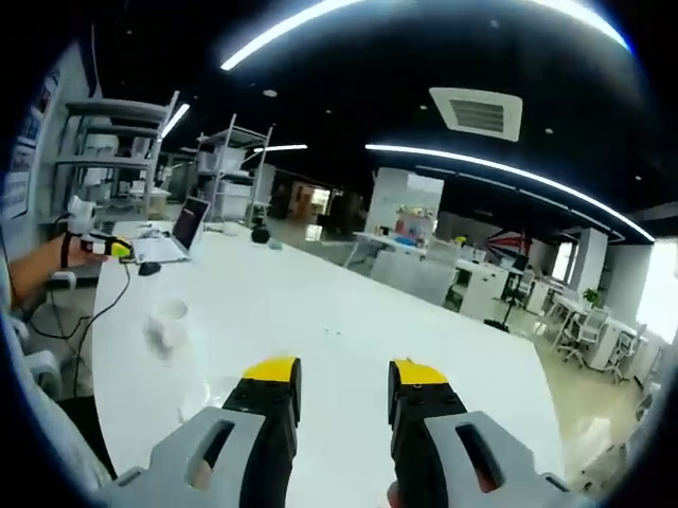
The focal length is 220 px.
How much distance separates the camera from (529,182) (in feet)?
10.156

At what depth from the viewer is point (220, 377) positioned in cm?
32.3

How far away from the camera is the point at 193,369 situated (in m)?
0.309

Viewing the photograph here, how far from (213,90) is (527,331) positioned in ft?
21.356

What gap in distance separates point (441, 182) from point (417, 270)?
10.896 ft

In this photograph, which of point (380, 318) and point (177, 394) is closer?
point (177, 394)

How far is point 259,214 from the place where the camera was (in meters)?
5.040

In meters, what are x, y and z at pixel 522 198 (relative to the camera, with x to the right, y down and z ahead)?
(4.054, -1.295, 3.755)

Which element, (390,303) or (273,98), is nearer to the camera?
(390,303)

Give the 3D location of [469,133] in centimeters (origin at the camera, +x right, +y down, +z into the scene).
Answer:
(172.1, -166.4, 237.5)

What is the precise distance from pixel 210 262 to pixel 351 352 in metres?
0.702

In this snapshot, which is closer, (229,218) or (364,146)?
(229,218)

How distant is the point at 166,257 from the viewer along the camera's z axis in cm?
71.1

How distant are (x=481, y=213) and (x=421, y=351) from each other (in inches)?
192.00

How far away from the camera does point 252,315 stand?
56.3 cm

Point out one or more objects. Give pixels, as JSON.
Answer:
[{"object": "white ceramic cup", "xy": [167, 321]}]

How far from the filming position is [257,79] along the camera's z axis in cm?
215.9

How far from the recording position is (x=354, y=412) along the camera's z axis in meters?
0.328
